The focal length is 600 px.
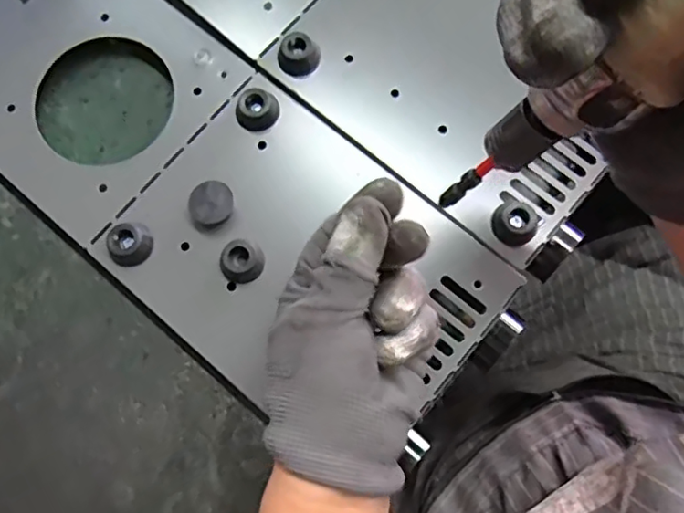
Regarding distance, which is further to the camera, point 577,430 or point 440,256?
point 577,430

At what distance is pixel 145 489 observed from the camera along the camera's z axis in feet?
1.081

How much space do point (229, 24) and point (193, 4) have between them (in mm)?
27

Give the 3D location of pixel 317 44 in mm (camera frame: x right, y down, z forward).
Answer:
(-15, -133, 373)

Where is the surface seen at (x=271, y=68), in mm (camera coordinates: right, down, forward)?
(-44, -117, 370)

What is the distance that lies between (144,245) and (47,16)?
0.176 m

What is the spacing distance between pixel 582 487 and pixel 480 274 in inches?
4.78

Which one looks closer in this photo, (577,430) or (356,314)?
(356,314)

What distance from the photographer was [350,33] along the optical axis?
376 mm

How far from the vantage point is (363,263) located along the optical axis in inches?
9.81

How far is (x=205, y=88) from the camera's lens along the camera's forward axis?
0.369m

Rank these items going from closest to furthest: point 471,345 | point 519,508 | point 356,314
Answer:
point 356,314 → point 471,345 → point 519,508

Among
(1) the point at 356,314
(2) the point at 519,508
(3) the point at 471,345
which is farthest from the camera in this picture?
(2) the point at 519,508

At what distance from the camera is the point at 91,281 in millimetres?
357

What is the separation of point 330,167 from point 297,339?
0.136m

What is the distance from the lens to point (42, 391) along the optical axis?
1.123ft

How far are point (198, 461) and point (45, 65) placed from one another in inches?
10.45

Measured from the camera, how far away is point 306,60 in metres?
0.365

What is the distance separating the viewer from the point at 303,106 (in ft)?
1.192

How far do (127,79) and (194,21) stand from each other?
0.190 ft

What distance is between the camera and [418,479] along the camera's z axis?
0.421 meters

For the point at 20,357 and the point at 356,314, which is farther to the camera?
the point at 20,357

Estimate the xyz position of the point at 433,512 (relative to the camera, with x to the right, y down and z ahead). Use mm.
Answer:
(59, 165, 384)
